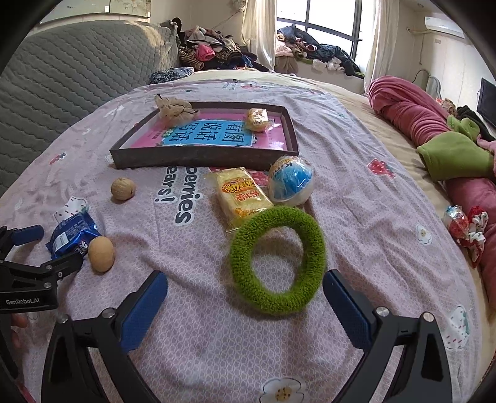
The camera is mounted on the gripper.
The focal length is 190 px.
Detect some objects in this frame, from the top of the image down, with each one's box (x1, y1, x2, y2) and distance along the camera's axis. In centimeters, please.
1. beige crumpled plastic bag: [154, 95, 200, 127]; 33.5 cm
2. yellow snack packet: [245, 108, 271, 132]; 31.7 cm
3. blue wrapped ball: [268, 156, 313, 206]; 16.9 cm
4. yellow snack packet: [211, 168, 273, 232]; 17.0 cm
5. brown egg: [111, 178, 136, 201]; 19.4 cm
6. green fuzzy ring: [230, 207, 326, 315]; 12.8 cm
7. brown egg: [88, 236, 115, 273]; 13.3 cm

